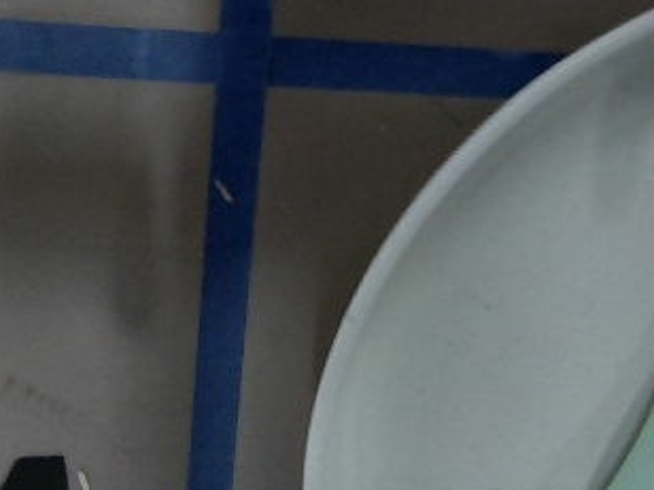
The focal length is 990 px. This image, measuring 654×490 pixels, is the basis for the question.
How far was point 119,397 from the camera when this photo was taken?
22.0cm

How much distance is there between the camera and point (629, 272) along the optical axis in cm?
22.4

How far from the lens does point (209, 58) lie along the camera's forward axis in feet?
0.64

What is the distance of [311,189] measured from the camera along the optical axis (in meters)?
0.21

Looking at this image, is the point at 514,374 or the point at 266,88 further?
the point at 514,374

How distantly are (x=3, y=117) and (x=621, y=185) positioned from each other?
13.0 cm

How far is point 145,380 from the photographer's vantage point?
8.64 inches

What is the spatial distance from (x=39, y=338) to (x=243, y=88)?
0.229 ft

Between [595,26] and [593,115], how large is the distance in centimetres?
1.8

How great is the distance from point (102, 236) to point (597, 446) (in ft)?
0.41

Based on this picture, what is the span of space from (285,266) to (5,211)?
0.195 ft

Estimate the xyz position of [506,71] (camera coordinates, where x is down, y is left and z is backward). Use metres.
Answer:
(-0.036, -0.037, -0.203)

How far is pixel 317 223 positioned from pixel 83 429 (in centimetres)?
7.0

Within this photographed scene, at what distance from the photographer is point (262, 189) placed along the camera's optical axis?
20.6 centimetres

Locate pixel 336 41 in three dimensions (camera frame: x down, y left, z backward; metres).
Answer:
(-0.041, -0.002, -0.196)

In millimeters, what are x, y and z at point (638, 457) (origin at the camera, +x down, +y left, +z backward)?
(49, -71, -237)

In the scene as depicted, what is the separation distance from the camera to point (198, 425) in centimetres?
22.5

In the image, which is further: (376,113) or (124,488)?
(124,488)

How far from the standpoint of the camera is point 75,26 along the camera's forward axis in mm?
189

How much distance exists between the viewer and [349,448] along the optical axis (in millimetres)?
230

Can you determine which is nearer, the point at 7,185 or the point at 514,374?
the point at 7,185
